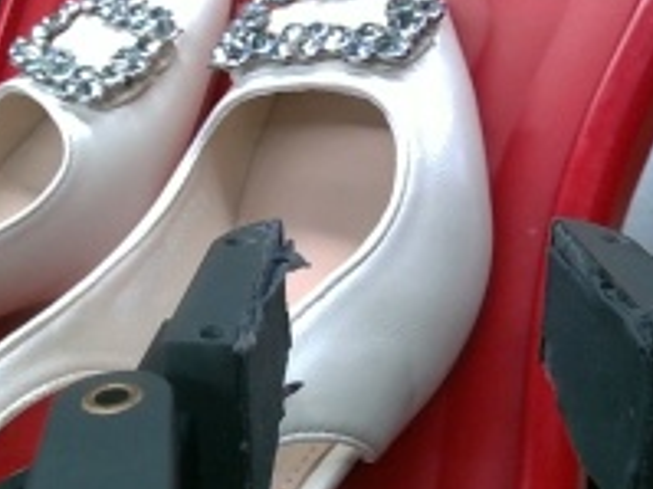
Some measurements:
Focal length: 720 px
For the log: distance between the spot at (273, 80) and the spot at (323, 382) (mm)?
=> 76 millimetres
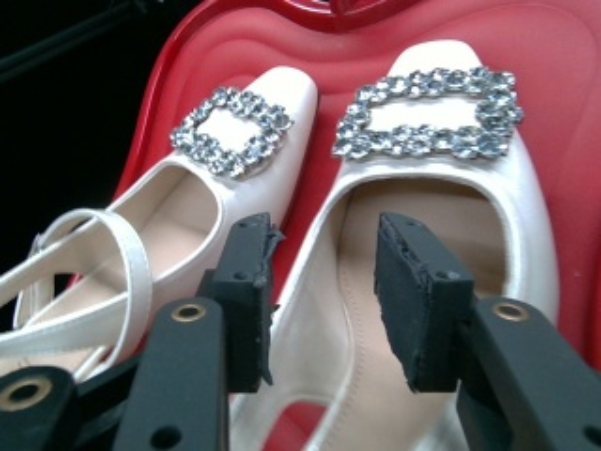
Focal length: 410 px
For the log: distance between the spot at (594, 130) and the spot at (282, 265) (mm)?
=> 131 millimetres
